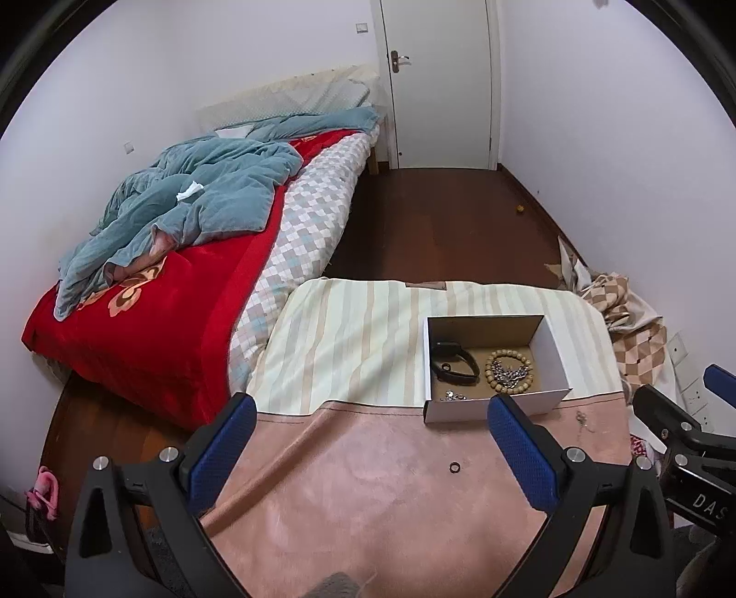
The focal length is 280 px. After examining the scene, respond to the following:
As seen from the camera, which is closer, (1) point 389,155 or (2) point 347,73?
(2) point 347,73

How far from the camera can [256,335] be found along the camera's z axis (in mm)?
441

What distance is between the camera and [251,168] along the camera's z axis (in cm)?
70.2

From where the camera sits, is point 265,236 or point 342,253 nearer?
point 265,236

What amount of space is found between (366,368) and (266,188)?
589 millimetres

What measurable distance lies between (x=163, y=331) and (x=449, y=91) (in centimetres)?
231.0

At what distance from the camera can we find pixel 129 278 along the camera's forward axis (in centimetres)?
59.2

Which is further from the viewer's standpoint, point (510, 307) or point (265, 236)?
point (265, 236)

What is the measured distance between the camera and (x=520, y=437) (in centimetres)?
7.9

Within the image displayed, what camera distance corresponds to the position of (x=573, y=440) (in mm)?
277

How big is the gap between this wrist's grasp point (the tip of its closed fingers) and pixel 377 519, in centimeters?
23.7

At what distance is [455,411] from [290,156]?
915 mm

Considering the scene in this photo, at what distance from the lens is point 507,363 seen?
14.76 inches

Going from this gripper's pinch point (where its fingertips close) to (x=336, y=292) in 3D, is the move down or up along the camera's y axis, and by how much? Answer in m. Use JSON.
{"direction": "up", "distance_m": 0.069}

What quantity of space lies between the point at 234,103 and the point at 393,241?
5.979 ft

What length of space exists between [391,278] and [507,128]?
167.1 centimetres

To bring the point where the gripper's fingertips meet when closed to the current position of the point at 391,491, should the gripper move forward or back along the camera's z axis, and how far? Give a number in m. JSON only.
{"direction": "forward", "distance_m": 0.148}

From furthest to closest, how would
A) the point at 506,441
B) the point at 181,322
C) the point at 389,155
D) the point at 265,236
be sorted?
the point at 389,155, the point at 265,236, the point at 181,322, the point at 506,441

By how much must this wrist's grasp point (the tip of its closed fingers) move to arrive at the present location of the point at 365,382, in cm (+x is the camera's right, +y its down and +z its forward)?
(-0.6, 5.8, 23.4)

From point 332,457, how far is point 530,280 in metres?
1.169

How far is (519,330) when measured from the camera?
363 millimetres

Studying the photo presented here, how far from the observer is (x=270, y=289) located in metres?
0.504

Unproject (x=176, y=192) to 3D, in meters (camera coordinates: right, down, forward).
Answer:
(-0.668, -0.413, 0.741)

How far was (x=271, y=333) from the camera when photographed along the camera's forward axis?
1.520 feet

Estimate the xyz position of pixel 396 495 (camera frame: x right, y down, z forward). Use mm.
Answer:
(30, 212, 275)

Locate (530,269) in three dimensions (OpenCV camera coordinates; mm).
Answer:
(763, -201, 1180)

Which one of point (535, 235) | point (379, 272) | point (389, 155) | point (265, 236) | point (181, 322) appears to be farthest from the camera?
point (389, 155)
